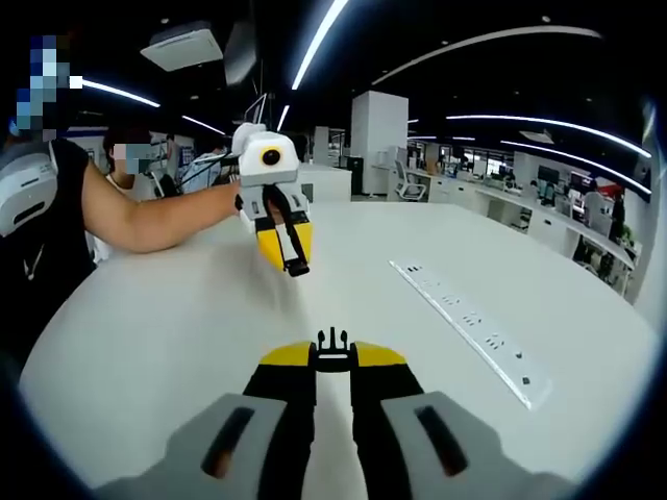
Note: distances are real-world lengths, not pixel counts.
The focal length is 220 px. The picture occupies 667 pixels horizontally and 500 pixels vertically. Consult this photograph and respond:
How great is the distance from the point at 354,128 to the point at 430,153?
6.820ft

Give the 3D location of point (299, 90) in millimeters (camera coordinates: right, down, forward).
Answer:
(-772, -3766, 4210)

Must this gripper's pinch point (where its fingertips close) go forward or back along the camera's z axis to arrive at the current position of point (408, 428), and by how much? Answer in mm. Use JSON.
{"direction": "back", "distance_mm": 84}

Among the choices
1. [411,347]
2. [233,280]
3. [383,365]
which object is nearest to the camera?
[383,365]

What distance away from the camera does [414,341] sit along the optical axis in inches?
7.39

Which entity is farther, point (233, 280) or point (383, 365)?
point (233, 280)

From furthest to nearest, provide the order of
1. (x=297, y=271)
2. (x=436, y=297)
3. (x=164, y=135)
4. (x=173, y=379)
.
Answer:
1. (x=164, y=135)
2. (x=436, y=297)
3. (x=297, y=271)
4. (x=173, y=379)

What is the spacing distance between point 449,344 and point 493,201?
279.1cm

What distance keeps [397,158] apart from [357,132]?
5.544 feet

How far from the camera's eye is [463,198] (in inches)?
86.59

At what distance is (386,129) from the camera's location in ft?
14.054

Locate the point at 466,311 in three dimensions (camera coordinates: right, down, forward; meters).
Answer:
(0.161, 0.076, 0.222)

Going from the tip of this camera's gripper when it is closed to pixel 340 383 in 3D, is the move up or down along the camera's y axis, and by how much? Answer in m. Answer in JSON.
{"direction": "down", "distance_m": 0.050}

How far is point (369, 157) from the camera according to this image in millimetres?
4460

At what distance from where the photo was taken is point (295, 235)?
0.240 m

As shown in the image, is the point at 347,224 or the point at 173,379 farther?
the point at 347,224

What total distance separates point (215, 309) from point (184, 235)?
0.733 feet

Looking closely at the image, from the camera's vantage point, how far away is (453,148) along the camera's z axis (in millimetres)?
4537

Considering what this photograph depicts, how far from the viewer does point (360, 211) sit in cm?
63.1

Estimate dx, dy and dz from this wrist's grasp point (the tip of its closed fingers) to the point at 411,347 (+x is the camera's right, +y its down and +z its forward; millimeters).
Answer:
(62, 37, 53)

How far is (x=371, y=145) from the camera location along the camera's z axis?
4.367 m

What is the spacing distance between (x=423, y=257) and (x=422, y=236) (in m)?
0.115

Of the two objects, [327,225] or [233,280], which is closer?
[233,280]

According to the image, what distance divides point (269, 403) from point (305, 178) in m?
2.141

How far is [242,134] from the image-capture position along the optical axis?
0.804 ft

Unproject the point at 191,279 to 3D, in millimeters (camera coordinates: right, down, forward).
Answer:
(-203, 45, 269)

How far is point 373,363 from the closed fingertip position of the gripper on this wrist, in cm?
4.2
